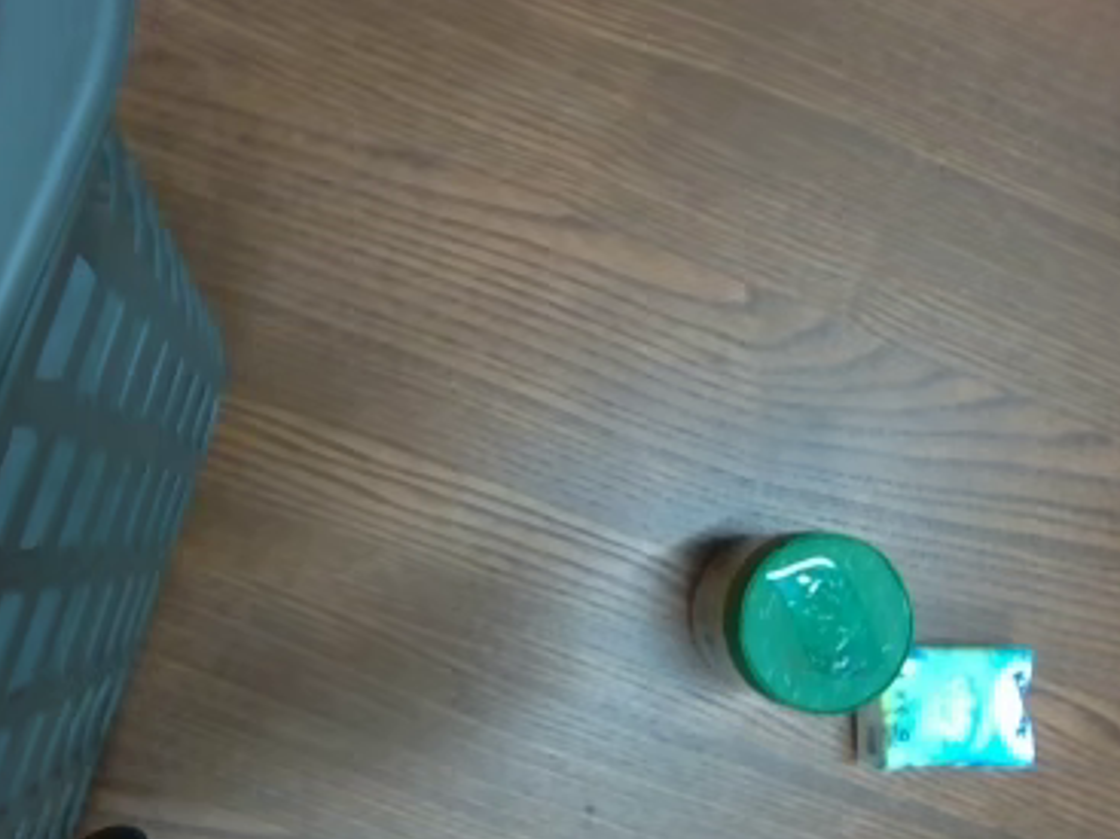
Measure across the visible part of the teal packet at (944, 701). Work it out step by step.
Actual size ≈ 4.8 cm
Endpoints: (944, 648), (944, 764)
Size in the image = 764 - 648 = 116 px
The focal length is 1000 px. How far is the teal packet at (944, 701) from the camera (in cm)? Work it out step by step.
Distance from the camera = focal length * actual size / size in the image = 1000 * 4.8 / 116 = 41.4 cm
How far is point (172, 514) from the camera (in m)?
0.355
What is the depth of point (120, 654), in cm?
34.4
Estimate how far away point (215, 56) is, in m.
0.408
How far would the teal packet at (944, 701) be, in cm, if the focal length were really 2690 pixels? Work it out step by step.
Distance from the camera = focal length * actual size / size in the image = 2690 * 4.8 / 116 = 111.3 cm
